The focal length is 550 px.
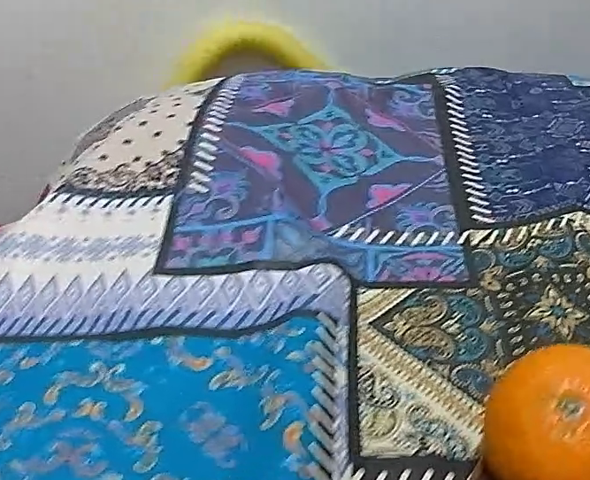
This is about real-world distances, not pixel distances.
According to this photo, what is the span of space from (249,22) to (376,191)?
872 mm

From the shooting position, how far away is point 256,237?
0.330 meters

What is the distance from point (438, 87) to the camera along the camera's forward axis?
0.503 meters

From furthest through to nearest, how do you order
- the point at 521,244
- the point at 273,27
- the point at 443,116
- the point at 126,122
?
the point at 273,27
the point at 443,116
the point at 126,122
the point at 521,244

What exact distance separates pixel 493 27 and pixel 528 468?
1203 mm

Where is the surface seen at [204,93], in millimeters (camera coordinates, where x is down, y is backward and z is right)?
(-129, -465, -83)

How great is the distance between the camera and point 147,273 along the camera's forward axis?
0.321 metres

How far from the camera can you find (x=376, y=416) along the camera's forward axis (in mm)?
239

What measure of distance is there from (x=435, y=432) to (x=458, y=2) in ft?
3.679

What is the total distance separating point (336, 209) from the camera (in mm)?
365

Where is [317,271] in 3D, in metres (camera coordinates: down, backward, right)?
(0.017, -0.303, 0.013)

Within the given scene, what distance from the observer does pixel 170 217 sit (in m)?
0.352

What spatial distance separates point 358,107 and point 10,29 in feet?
3.271

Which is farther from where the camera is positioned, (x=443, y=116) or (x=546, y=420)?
(x=443, y=116)

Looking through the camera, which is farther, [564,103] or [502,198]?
[564,103]

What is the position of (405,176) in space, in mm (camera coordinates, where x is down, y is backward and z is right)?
(-48, -403, 81)

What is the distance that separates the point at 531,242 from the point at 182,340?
0.222m

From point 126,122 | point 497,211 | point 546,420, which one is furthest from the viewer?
point 126,122

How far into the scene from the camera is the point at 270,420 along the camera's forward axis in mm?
225

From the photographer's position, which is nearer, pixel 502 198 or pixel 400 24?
pixel 502 198

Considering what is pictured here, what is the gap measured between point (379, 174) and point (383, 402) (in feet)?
0.665

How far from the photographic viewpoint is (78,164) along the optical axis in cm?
38.9

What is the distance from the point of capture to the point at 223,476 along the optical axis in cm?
21.4
